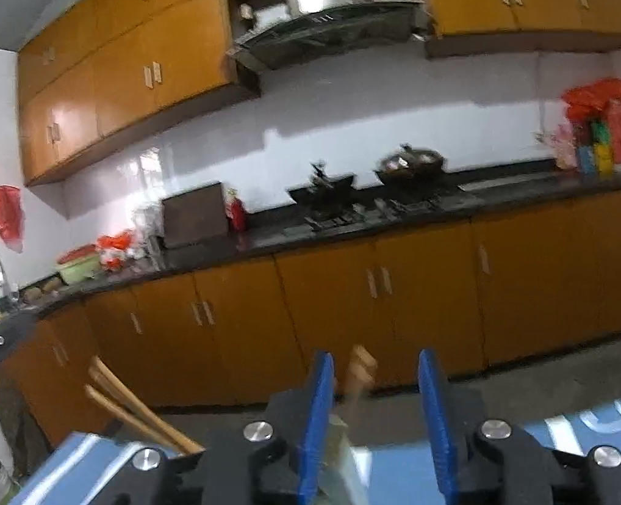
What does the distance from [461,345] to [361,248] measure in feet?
1.907

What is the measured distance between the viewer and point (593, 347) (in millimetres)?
1333

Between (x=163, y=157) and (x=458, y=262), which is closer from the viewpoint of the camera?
(x=458, y=262)

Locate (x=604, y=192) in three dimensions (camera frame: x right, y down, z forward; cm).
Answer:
(116.8, -26.3, 115.8)

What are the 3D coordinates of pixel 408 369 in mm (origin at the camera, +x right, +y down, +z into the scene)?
(402, 493, 1484)

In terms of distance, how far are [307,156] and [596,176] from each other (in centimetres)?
143.5

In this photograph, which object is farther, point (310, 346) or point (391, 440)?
point (310, 346)

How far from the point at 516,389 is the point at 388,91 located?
154.4cm

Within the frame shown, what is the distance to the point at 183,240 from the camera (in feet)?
6.799

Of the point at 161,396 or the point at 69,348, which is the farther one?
the point at 161,396

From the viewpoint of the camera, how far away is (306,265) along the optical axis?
1.451 meters

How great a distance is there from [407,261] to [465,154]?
2.585ft

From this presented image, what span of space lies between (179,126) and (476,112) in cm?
164.5

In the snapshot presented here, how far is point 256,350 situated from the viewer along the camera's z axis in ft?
5.184

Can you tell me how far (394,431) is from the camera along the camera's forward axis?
4.267 feet

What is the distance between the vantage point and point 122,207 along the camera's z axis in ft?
7.253

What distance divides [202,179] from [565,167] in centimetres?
197.9

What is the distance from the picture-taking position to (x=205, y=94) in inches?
63.86

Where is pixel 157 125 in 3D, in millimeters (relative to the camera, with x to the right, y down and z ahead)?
(-862, -691, 1869)

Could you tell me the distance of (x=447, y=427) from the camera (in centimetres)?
8.1

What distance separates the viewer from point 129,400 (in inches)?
9.74
